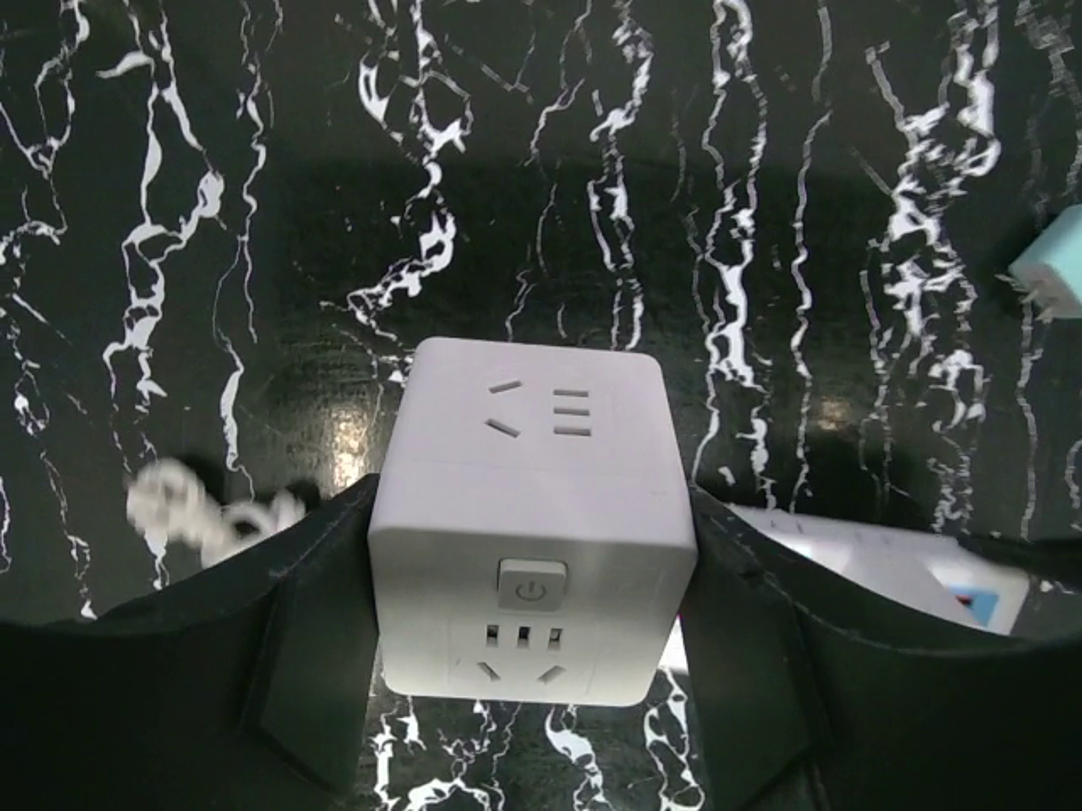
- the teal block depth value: 12.9 inches
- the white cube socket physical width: 2.2 inches
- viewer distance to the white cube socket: 4.6 inches
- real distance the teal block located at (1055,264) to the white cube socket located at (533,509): 13.7 inches
